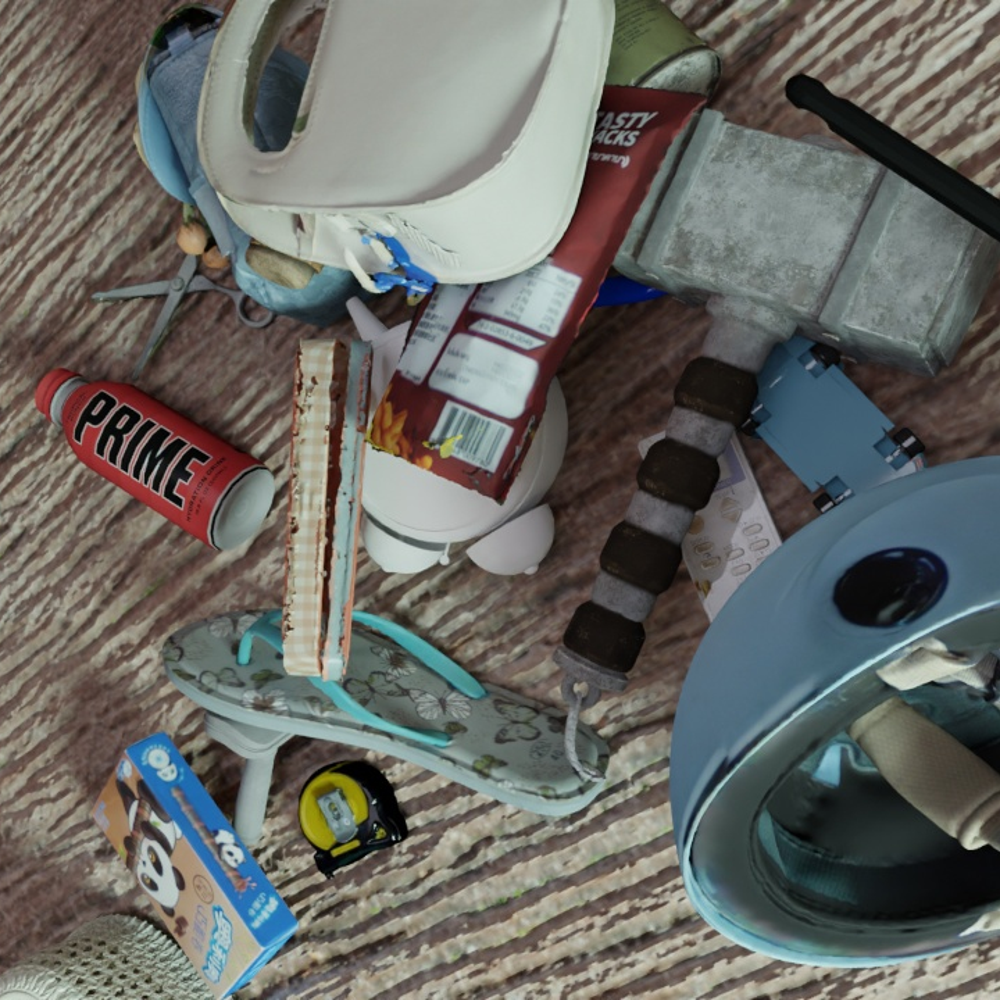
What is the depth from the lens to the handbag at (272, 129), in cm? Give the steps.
Opposite edges: (203, 6), (274, 314)
Physical size parallel to the image plane: about 18.9 cm
Size in the image = sqrt((274 - 203)^2 + (314 - 6)^2) = 316 px
Focal length: about 1270 px
Depth = focal length * physical size / size in the image = 1270 * 18.9 / 316 = 76.0 cm
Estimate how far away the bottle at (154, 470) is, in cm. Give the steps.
Opposite edges: (37, 386), (264, 522)
Physical size parallel to the image plane: about 17.2 cm
Size in the image = sqrt((264 - 37)^2 + (522 - 386)^2) = 265 px
Depth = focal length * physical size / size in the image = 1270 * 17.2 / 265 = 82.4 cm
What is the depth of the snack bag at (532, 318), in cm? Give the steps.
Opposite edges: (631, 86), (434, 475)
Physical size parallel to the image plane: about 21.5 cm
Size in the image = sqrt((631 - 434)^2 + (475 - 86)^2) = 436 px
Depth = focal length * physical size / size in the image = 1270 * 21.5 / 436 = 62.6 cm
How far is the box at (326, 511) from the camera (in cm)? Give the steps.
Opposite edges: (335, 339), (311, 678)
Physical size parallel to the image plane: about 18.2 cm
Size in the image = sqrt((335 - 311)^2 + (678 - 339)^2) = 340 px
Depth = focal length * physical size / size in the image = 1270 * 18.2 / 340 = 68.0 cm
